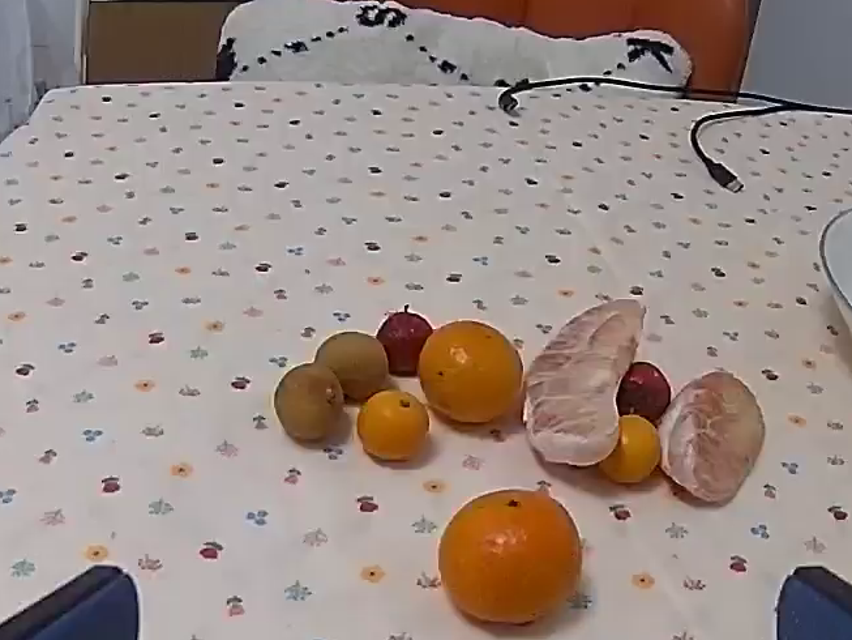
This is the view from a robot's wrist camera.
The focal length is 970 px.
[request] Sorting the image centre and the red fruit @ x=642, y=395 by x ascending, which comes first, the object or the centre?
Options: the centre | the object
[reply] the centre
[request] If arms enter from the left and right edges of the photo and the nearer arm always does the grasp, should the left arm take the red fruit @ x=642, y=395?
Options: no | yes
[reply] no
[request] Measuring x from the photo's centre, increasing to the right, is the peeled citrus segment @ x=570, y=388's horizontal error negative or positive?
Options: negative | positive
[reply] positive
